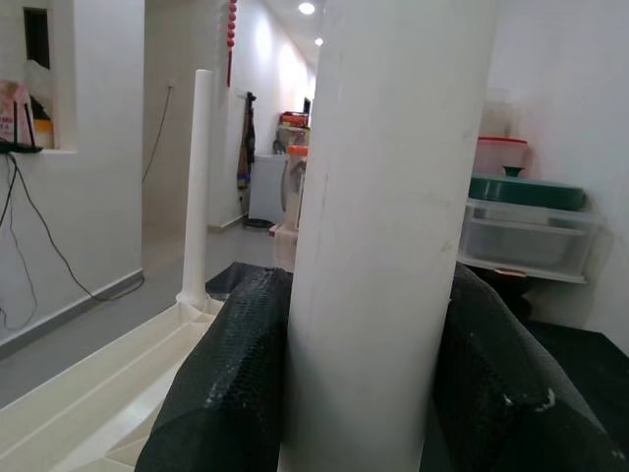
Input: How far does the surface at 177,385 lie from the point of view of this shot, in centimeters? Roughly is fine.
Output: Roughly 6 cm.
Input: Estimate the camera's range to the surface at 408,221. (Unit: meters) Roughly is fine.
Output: 0.06 m.
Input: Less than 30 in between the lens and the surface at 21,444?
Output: Yes.
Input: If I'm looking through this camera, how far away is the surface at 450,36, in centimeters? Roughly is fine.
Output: Around 6 cm.
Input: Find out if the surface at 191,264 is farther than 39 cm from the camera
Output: Yes.
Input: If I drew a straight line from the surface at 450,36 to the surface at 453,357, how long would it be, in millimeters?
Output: About 53 mm apart.
